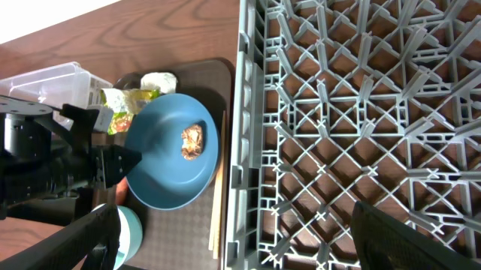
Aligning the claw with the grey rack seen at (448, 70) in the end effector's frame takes 27.3 centimeters to the right and 1.5 centimeters up.
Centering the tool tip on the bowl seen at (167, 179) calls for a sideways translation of 13.5 centimeters to the left.
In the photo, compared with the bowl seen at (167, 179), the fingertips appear lower.
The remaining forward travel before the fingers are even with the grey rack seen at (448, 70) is 25.2 centimeters.
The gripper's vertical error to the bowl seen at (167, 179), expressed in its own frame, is 19.9 centimeters down.
